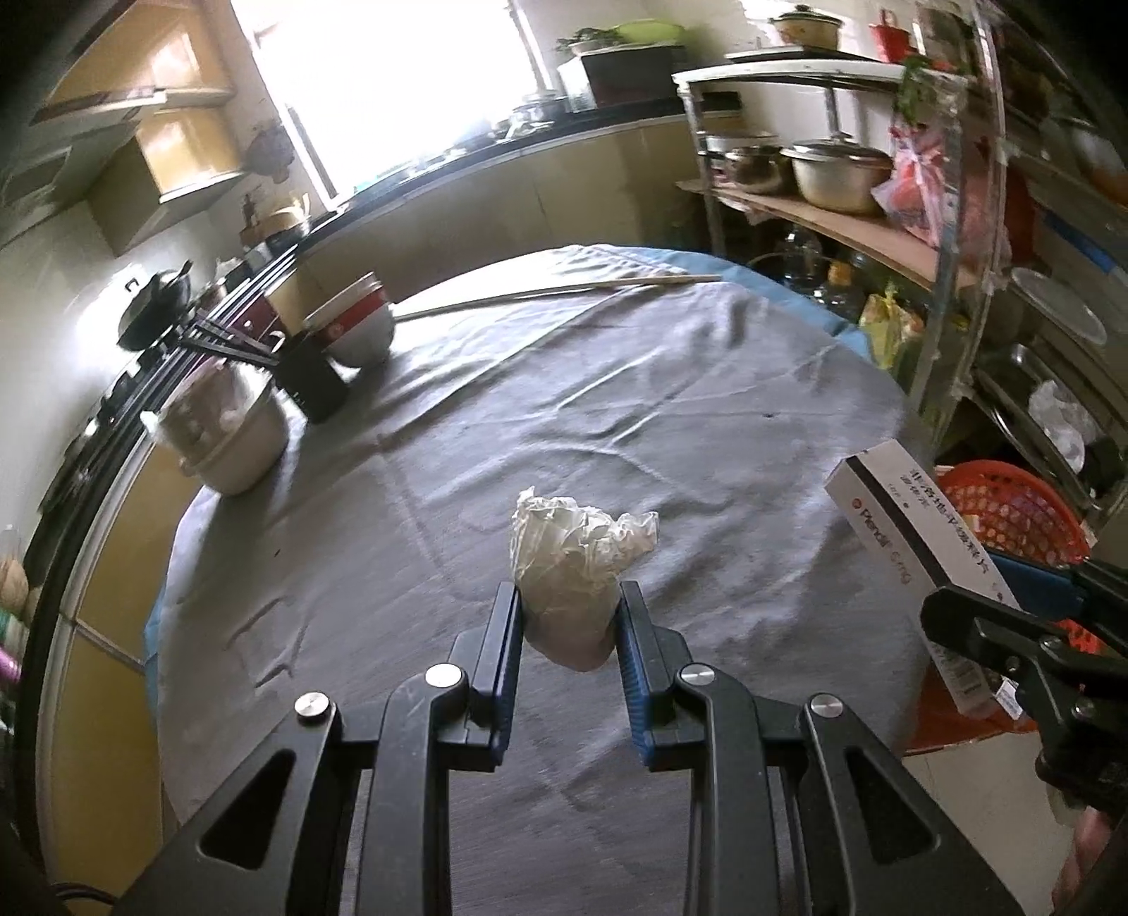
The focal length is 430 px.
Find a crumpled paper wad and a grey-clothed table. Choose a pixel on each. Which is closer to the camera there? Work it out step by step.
Crumpled paper wad: at (575, 564), depth: about 11.0 cm
Grey-clothed table: at (635, 395), depth: about 34.3 cm
Depths: 11.0 < 34.3
Closer: crumpled paper wad
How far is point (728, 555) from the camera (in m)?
0.23
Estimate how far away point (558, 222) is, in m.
1.33
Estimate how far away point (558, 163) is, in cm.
118.4
